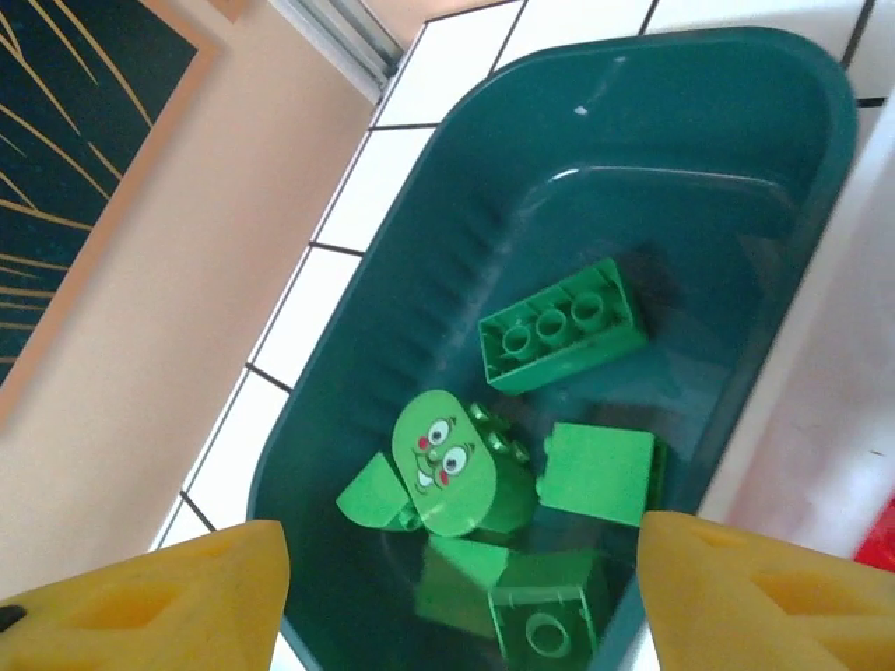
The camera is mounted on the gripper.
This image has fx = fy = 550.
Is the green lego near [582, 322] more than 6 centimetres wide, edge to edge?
no
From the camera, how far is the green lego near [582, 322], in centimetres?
21.3 centimetres
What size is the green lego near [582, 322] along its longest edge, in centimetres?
6.5 centimetres
